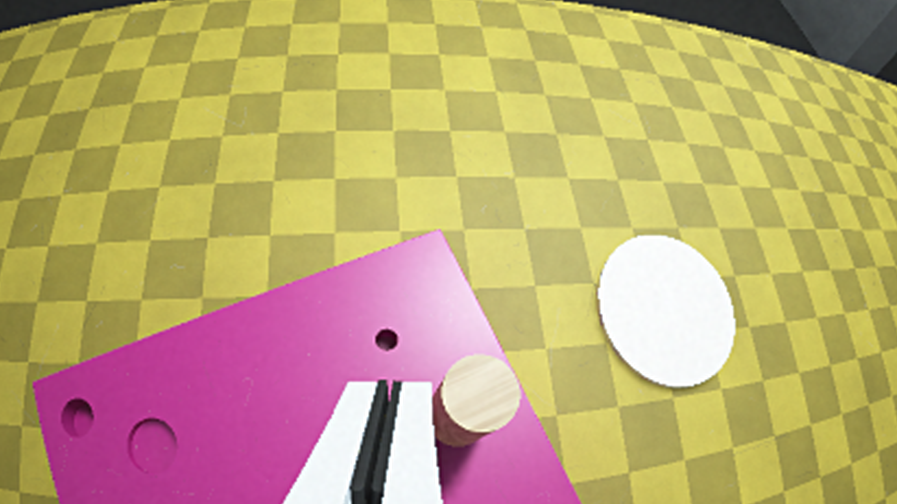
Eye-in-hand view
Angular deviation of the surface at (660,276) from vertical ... 90 deg
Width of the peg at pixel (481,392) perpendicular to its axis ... 1 inch
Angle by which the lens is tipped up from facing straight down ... 28 deg
